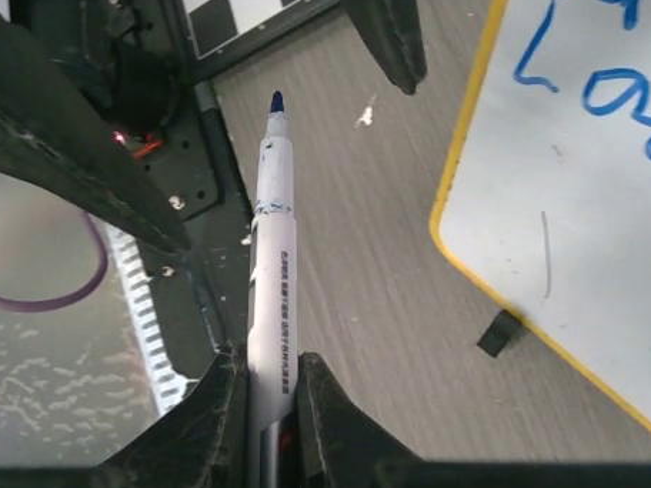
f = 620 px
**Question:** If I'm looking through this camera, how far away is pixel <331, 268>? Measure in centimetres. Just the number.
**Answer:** 40.9

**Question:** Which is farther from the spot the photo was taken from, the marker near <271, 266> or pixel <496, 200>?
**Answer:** pixel <496, 200>

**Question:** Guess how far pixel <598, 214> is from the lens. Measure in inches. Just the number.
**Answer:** 9.7

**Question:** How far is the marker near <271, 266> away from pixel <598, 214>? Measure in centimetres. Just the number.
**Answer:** 16.6

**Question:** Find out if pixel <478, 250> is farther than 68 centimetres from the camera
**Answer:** no

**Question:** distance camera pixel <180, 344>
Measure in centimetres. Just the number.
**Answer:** 45.7

